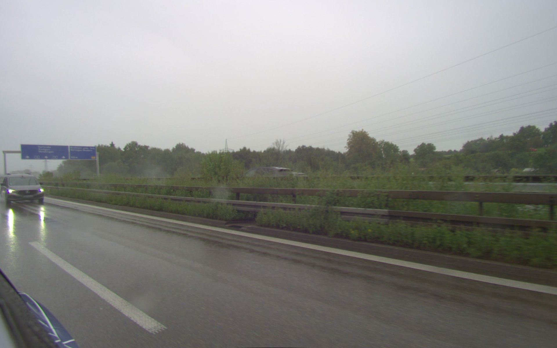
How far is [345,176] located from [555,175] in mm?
4631

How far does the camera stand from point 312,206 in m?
7.45

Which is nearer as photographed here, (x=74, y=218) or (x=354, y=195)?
(x=354, y=195)

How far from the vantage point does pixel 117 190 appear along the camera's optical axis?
16.8m

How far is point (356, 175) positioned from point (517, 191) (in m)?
3.57

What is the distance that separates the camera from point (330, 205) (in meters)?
7.98

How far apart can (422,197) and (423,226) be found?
23.7 inches

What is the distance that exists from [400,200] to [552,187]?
9.79 ft

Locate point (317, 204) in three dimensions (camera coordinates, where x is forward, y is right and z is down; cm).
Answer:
(753, 112, 80)

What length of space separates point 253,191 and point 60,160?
89.5 metres

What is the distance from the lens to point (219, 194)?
36.6 feet

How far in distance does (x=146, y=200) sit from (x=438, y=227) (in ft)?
38.4

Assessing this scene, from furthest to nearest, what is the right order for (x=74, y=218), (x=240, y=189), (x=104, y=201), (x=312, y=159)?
(x=312, y=159) → (x=104, y=201) → (x=74, y=218) → (x=240, y=189)

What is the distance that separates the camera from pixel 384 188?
7278 millimetres

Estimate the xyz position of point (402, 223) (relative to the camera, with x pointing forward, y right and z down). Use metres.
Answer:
(5.88, 2.60, 0.99)

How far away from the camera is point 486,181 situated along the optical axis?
21.8ft

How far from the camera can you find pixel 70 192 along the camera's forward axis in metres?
21.3

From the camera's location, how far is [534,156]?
215 feet

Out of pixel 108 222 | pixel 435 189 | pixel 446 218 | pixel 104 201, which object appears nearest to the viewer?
pixel 446 218

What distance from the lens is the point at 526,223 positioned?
469cm

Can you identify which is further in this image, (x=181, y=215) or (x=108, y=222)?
(x=108, y=222)

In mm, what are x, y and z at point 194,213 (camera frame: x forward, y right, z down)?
(10323, -2831, 1412)
